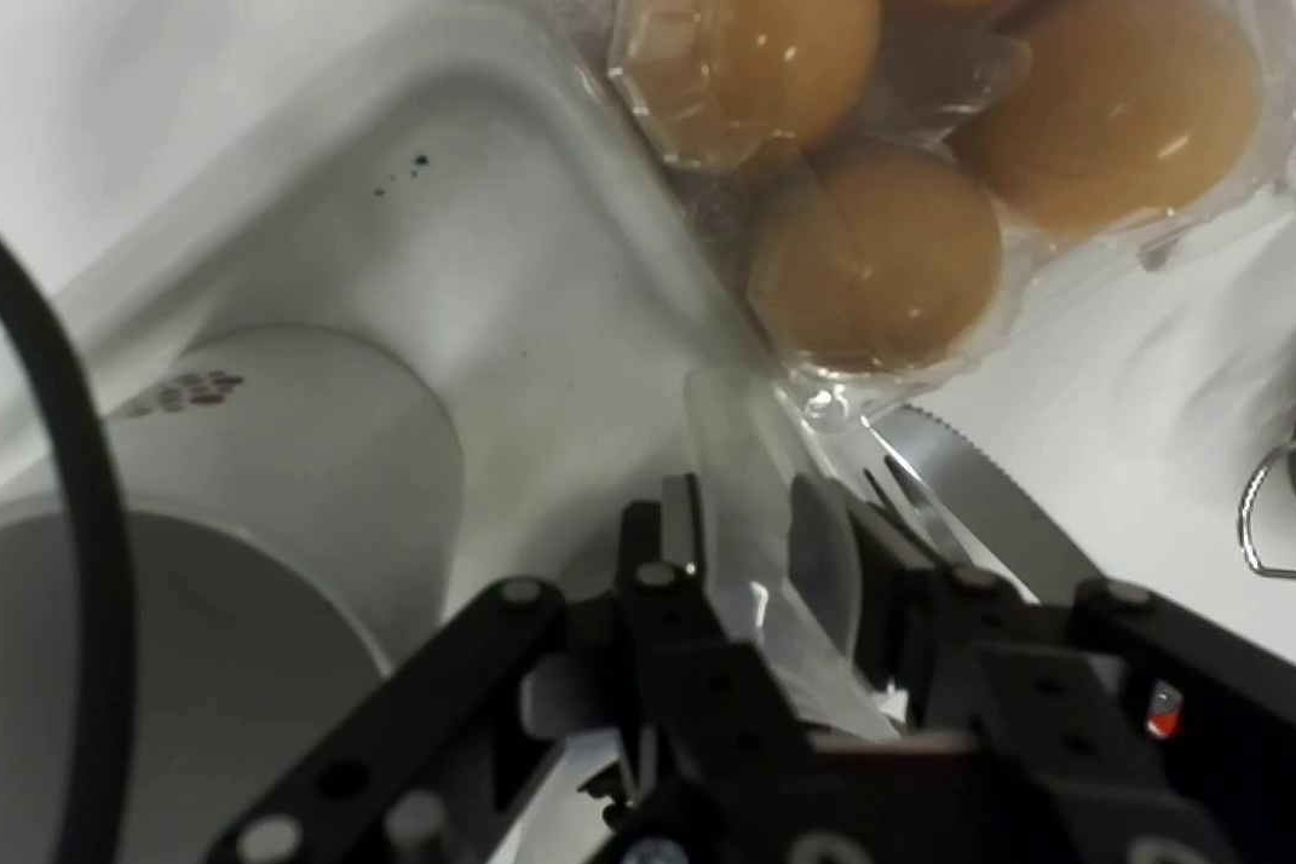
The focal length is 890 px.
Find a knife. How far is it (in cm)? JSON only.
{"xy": [1002, 522], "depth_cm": 23.1}
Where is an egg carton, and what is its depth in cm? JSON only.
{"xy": [952, 86], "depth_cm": 14.6}
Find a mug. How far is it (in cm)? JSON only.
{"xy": [344, 424], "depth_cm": 16.4}
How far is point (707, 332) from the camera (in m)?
0.187
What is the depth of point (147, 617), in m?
0.202
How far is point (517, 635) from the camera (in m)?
0.111
